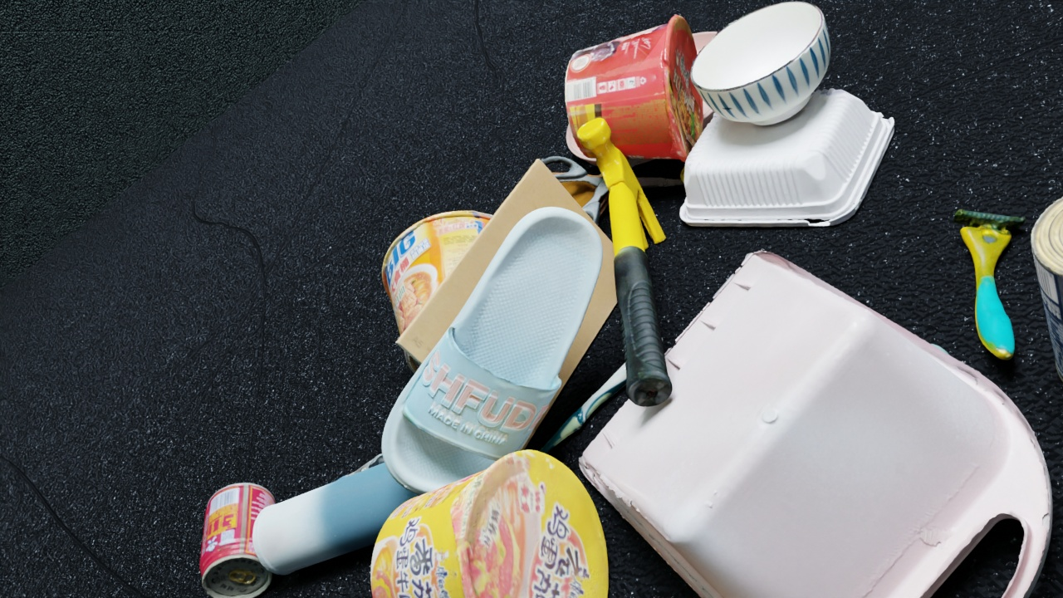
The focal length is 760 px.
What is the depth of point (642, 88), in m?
0.702
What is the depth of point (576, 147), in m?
0.892
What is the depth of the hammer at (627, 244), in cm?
63.5
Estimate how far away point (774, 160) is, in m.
0.664
